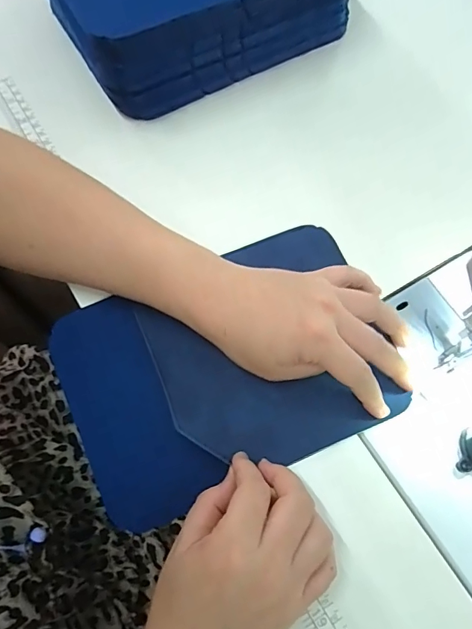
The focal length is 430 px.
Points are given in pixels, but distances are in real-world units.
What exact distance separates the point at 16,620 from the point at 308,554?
0.723ft

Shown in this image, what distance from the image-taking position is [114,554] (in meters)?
0.387

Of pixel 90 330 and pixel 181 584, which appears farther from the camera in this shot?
pixel 90 330

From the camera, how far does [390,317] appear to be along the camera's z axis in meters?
0.292

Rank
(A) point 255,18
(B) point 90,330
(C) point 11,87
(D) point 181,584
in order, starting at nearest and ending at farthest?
(D) point 181,584
(B) point 90,330
(A) point 255,18
(C) point 11,87

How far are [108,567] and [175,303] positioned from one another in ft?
0.909

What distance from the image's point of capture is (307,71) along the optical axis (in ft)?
1.396

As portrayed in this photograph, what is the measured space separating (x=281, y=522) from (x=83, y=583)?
24.6cm

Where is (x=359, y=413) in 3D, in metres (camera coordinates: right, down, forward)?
(0.084, 0.069, 0.287)

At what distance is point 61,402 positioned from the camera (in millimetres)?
453

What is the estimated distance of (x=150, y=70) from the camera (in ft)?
1.214

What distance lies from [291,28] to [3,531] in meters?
0.465

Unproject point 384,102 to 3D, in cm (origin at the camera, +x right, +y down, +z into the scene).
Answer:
(14.1, -19.6, 44.2)

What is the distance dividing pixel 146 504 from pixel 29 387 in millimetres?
252

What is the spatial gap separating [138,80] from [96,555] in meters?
0.414

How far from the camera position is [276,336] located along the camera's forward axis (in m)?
0.258

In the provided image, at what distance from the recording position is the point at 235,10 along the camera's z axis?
359mm

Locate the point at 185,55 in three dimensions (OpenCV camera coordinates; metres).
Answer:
(-0.039, -0.198, 0.370)

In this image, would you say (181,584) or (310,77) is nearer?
(181,584)

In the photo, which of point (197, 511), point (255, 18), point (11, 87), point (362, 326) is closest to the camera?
point (197, 511)

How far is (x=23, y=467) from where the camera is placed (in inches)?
14.57

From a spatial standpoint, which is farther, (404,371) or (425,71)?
(425,71)

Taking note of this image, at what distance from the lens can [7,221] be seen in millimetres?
277
